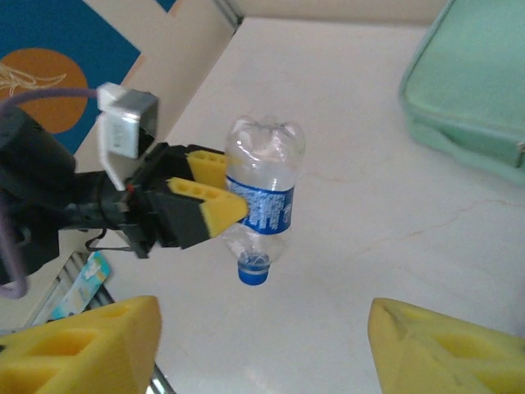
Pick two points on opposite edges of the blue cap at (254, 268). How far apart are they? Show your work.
True size ~ 2.8 cm
Edges: (238, 268), (268, 268)
Apparent size = 268 - 238 = 30 px
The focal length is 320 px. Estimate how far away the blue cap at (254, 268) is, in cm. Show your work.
Depth = focal length * true size / apparent size = 320 * 2.8 / 30 = 29.9 cm
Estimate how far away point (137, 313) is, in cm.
7.9
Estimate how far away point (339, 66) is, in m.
0.579
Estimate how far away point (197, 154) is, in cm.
30.0
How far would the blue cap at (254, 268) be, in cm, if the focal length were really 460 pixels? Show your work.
Depth = focal length * true size / apparent size = 460 * 2.8 / 30 = 42.9 cm
